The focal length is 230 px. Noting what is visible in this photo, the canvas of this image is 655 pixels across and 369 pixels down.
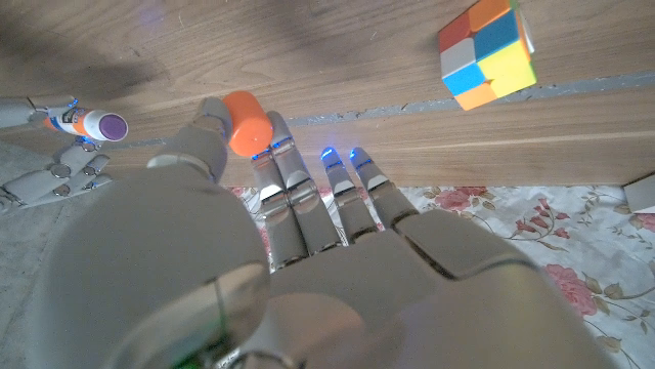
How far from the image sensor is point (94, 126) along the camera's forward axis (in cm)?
20.5

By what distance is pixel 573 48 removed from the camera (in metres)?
0.19

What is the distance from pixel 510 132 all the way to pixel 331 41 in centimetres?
26.1

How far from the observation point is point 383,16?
0.621 ft

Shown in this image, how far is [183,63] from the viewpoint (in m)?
0.26

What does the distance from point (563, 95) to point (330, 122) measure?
0.26 m

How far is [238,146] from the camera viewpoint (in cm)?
12.9

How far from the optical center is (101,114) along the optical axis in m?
0.21

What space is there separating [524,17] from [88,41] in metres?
0.41

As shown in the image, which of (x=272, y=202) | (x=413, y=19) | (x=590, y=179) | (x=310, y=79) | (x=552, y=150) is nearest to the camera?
(x=272, y=202)

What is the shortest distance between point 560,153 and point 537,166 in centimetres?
4.3

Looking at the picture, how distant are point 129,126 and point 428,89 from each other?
1.622ft

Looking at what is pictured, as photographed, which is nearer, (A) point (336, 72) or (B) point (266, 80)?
(A) point (336, 72)

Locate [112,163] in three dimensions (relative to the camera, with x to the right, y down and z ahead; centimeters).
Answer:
(-57.0, -6.6, 62.1)

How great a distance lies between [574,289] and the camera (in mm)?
345

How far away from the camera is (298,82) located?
0.27 metres

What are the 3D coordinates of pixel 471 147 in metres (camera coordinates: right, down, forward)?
(0.221, -0.058, 0.341)

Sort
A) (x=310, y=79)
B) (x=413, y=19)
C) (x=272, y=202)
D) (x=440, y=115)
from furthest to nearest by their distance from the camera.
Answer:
1. (x=440, y=115)
2. (x=310, y=79)
3. (x=413, y=19)
4. (x=272, y=202)

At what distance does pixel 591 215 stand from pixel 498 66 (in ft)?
1.37

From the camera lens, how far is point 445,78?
0.580 ft

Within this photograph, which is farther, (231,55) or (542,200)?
(542,200)

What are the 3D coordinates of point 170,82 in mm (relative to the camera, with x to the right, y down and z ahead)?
(-195, -126, 293)

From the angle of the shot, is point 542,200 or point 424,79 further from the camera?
point 542,200
